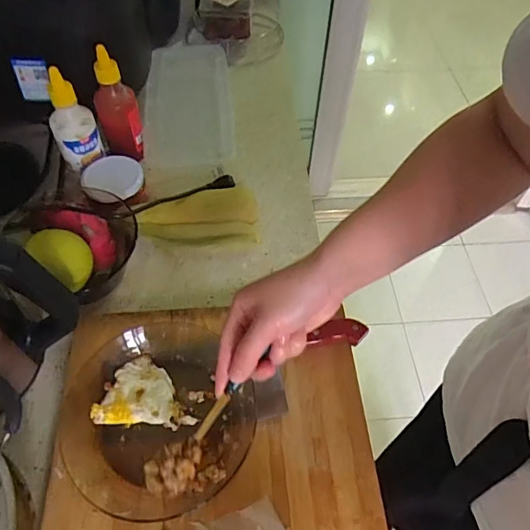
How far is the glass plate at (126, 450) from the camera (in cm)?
48.6
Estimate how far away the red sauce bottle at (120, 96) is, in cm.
68.5
